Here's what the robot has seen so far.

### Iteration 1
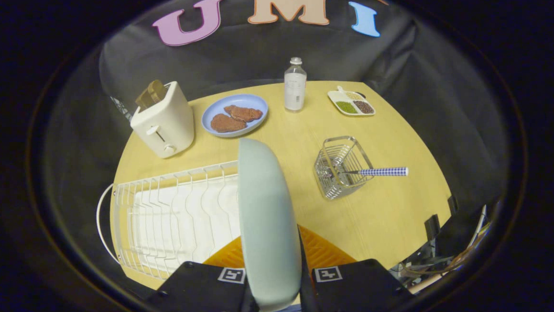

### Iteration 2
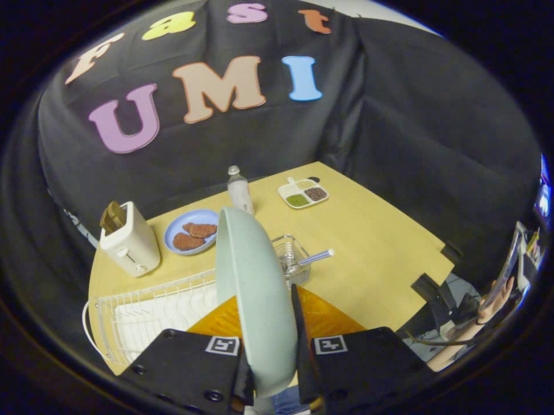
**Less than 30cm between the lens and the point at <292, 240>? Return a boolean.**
false

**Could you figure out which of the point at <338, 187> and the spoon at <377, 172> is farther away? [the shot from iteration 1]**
point at <338, 187>

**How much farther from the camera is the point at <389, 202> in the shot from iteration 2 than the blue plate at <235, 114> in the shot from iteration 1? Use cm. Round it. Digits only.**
57

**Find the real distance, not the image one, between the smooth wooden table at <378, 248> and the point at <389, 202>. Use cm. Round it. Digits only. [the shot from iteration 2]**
72

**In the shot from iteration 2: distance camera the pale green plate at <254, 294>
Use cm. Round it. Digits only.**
8

